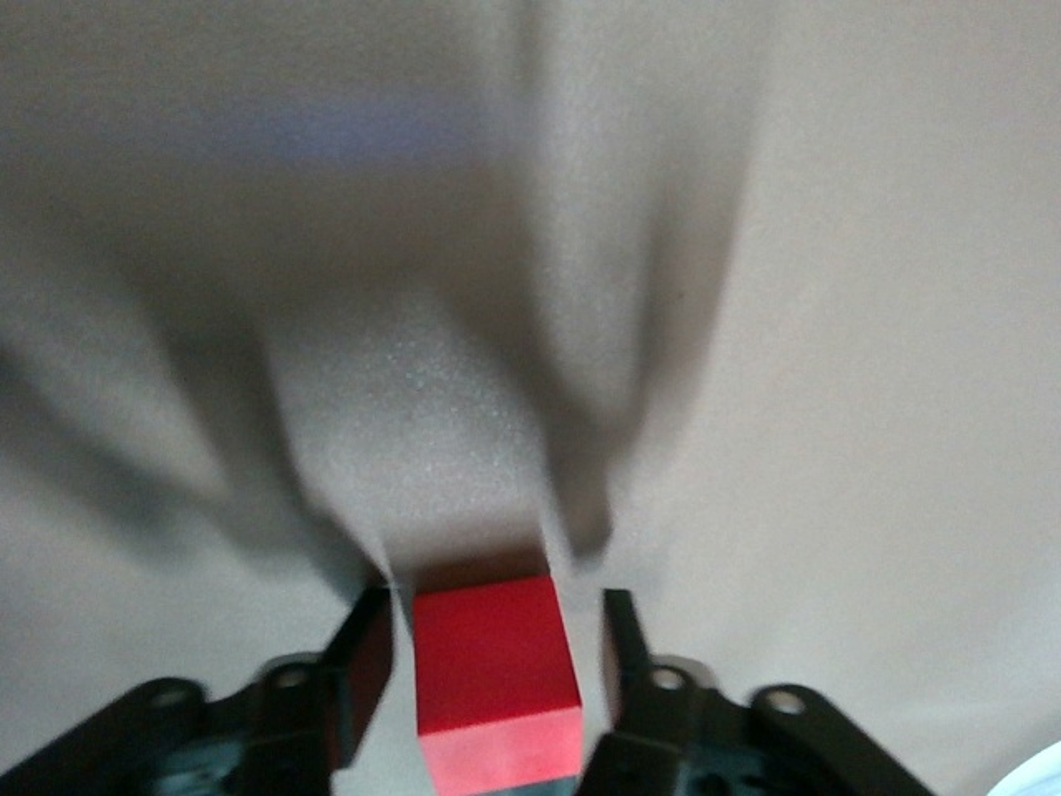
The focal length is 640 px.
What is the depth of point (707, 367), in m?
0.126
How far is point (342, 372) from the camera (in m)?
0.111
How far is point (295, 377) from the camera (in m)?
0.110
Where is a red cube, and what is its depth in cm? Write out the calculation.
Position in the image: (499, 705)
Opposite edges: (416, 699), (575, 674)
Size in the image = sqrt((575 - 416)**2 + (699 - 674)**2) = 161 px
Actual size ~ 3.3 cm
Depth = focal length * actual size / size in the image = 640 * 3.3 / 161 = 13.1 cm
